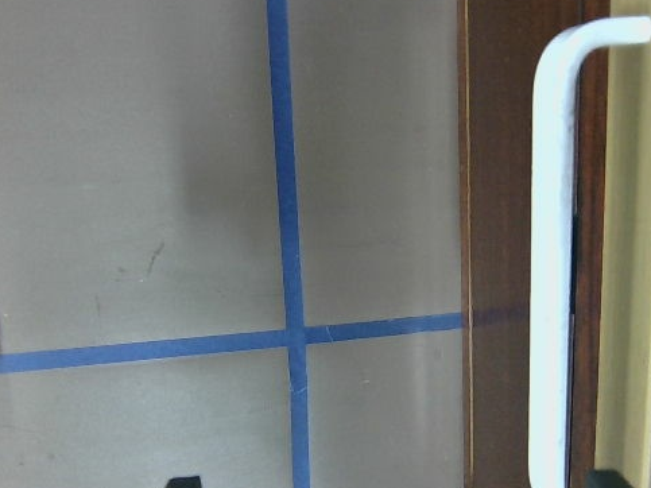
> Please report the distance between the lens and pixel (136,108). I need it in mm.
305 mm
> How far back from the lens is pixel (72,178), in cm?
30.6 cm
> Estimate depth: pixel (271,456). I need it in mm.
352 mm
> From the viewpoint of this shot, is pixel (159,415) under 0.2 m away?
No
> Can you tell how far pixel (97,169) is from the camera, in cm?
30.7 cm
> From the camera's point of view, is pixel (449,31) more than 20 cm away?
Yes
